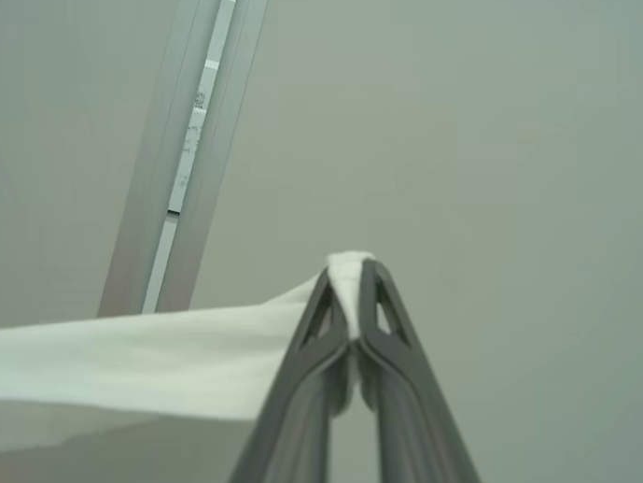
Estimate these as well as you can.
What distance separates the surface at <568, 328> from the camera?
0.509 m
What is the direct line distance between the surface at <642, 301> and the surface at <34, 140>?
0.676 m
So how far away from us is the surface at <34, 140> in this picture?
0.457 m
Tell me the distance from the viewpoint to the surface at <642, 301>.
0.513 m
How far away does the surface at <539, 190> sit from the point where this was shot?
0.498 m
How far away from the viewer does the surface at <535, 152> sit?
0.496 m
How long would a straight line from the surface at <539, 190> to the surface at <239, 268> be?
0.337 m
